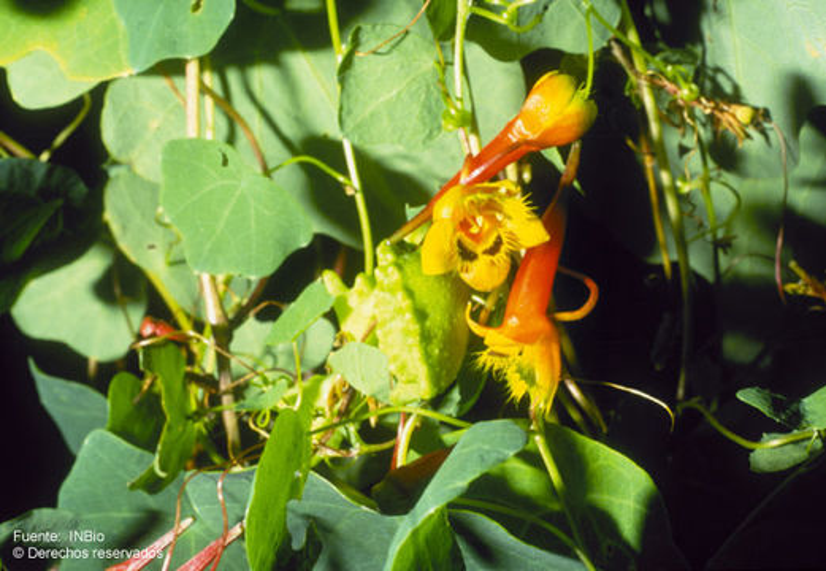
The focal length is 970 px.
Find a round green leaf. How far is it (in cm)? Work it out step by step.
Position in the image: (229, 210)
Opposite edges: (164, 154), (284, 257)
Span in pixels = sqrt((284 - 164)^2 + (257 - 154)^2) = 158 px
Actual span: about 2.2 cm
Distance from the camera = focal length * actual span / span in pixels = 970 * 2.2 / 158 = 13.5 cm
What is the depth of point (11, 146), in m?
0.155
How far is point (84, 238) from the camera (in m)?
0.162
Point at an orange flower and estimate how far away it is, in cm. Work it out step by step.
Position in the image: (528, 325)
Opposite edges: (517, 400), (552, 205)
Span in pixels = sqrt((552 - 517)^2 + (400 - 205)^2) = 198 px
Actual span: about 2.4 cm
Distance from the camera = focal length * actual span / span in pixels = 970 * 2.4 / 198 = 11.8 cm
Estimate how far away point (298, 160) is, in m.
0.143
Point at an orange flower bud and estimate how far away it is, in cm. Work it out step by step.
Position in the image: (523, 135)
Opposite edges: (390, 238), (582, 92)
Span in pixels = sqrt((582 - 390)^2 + (238 - 92)^2) = 241 px
Actual span: about 2.8 cm
Distance from the camera = focal length * actual span / span in pixels = 970 * 2.8 / 241 = 11.3 cm
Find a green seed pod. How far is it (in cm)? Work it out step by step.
Position in the image: (408, 321)
Opposite edges: (378, 249), (447, 386)
Span in pixels = sqrt((447 - 378)^2 + (386 - 249)^2) = 153 px
Actual span: about 1.9 cm
Distance from the camera = focal length * actual span / span in pixels = 970 * 1.9 / 153 = 12.0 cm
